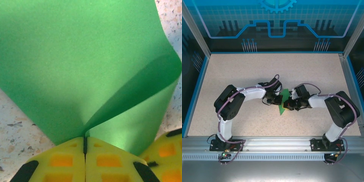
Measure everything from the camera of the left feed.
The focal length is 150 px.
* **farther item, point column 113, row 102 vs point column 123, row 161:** point column 113, row 102
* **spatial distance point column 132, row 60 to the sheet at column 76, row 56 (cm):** 3.7
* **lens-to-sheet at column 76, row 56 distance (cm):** 7.6
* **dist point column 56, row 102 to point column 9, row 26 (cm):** 4.2
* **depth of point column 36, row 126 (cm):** 7.8
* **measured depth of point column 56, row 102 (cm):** 7.8
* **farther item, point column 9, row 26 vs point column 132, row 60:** point column 132, row 60
